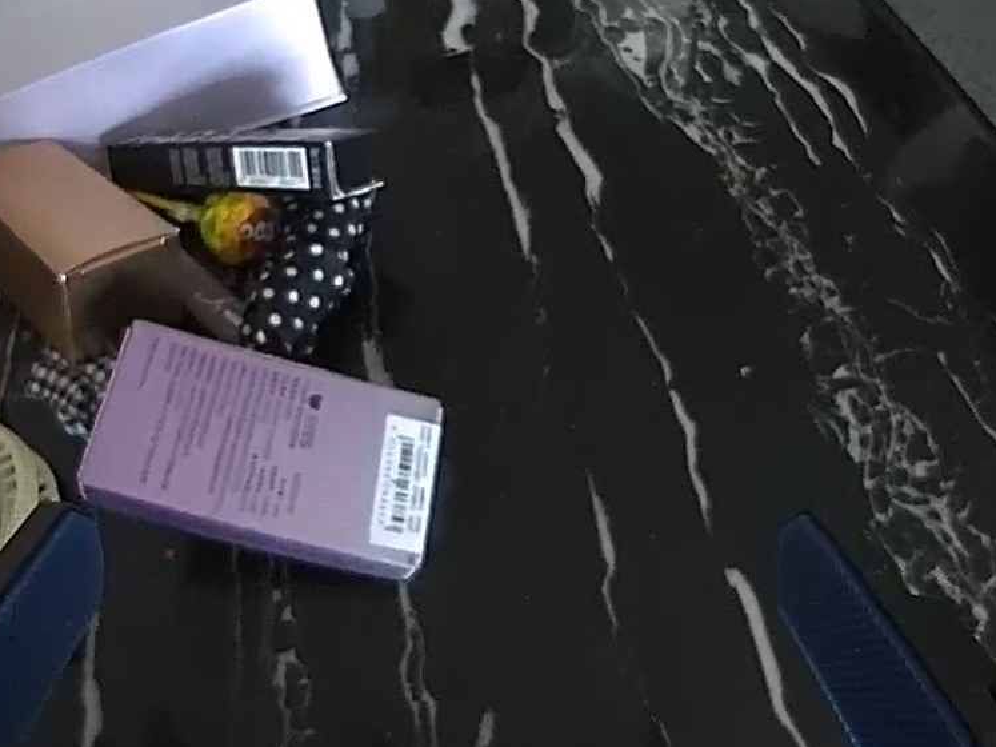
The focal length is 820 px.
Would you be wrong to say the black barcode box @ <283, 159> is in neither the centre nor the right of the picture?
No.
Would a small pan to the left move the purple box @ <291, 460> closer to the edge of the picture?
No.
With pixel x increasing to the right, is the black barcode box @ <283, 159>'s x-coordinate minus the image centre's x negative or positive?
Negative.
